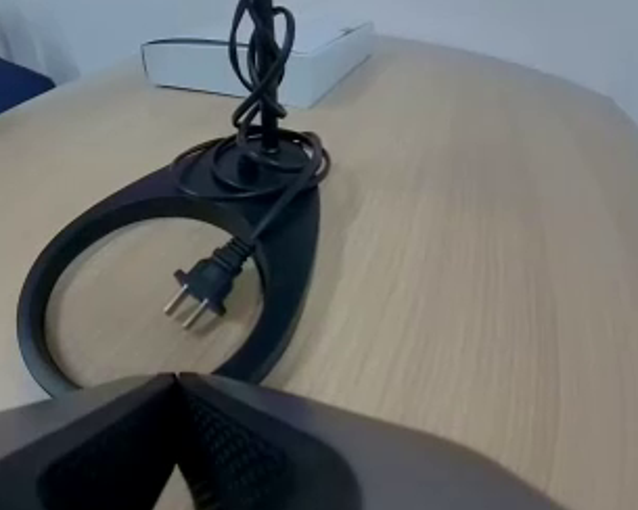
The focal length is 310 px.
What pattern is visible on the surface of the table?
Light wood grain
Camera-wise, the surface at (72, 306) or the surface at (107, 199), which is closer?
the surface at (72, 306)
Give me the direct distance from the surface at (379, 268) to the plug seen at (201, 289).
98 mm
Between the plug seen at (201, 289) and the surface at (206, 120), which is further from where the shot was taken?
the surface at (206, 120)
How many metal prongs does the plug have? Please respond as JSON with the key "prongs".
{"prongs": 2}
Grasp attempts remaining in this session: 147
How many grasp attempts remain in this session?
There are 147 grasp attempts remaining in this session.
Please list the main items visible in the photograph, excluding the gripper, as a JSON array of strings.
["table", "black stand with a ring-shaped base", "black power cord with a plug", "white box"]
